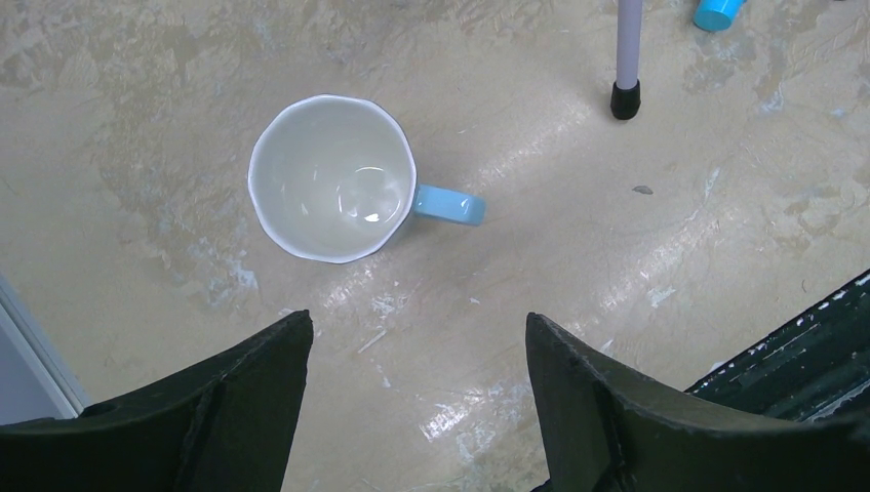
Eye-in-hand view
Q: How much further along its pointing direction must the tool tip go to reach the level of the mug at (337, 192), in centimeters? Number only.
A: 15.8
Q: Exercise: find the lateral displacement from the fingertips to the mug at (337, 192). Answer in centimeters.
A: left by 6.6
